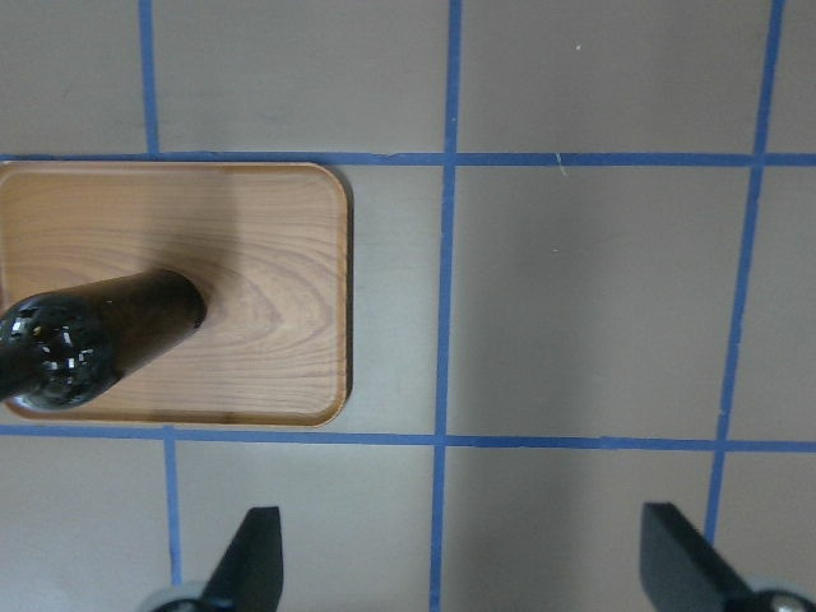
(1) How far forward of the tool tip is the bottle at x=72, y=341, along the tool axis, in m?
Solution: 0.172 m
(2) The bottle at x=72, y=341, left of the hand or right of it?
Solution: left
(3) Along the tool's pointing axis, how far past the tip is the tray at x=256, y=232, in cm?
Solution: 33.0 cm
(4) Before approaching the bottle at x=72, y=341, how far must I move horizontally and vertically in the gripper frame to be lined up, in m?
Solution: left 0.202 m, up 0.021 m
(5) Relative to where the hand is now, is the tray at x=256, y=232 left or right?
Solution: left
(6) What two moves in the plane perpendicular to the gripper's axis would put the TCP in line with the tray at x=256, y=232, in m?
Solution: left 0.138 m, up 0.084 m
